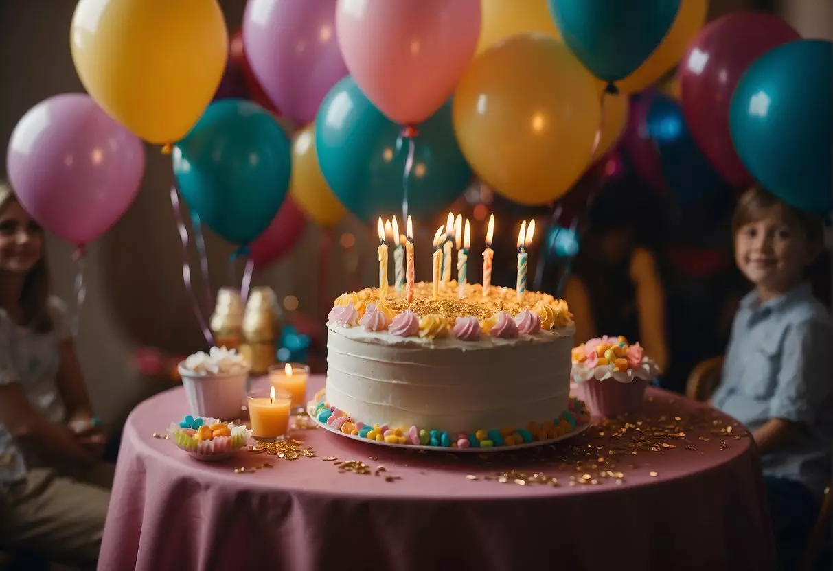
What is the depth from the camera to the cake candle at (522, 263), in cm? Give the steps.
Edges: (530, 219), (518, 298)
Physical size parallel to the image plane ≈ 21.7 cm
Size in the image = √((530 - 518)² + (298 - 219)²) = 80 px
Focal length ≈ 780 px
Distance from the camera = focal length × physical size / size in the image = 780 × 21.7 / 80 = 211.6 cm
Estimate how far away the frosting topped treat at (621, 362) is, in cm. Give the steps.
Edges: (571, 369), (659, 369)
Physical size parallel to the image plane ≈ 25.0 cm
Size in the image = 659 - 571 = 88 px
Distance from the camera = focal length × physical size / size in the image = 780 × 25.0 / 88 = 221.6 cm
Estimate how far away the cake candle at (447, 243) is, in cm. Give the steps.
Edges: (451, 212), (444, 283)
Physical size parallel to the image plane ≈ 20.7 cm
Size in the image = √((451 - 444)² + (283 - 212)²) = 71 px
Distance from the camera = focal length × physical size / size in the image = 780 × 20.7 / 71 = 227.4 cm
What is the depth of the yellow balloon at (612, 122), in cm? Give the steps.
Edges: (609, 94), (598, 160)
Physical size parallel to the image plane ≈ 24.6 cm
Size in the image = √((609 - 598)² + (160 - 94)²) = 67 px
Distance from the camera = focal length × physical size / size in the image = 780 × 24.6 / 67 = 286.4 cm
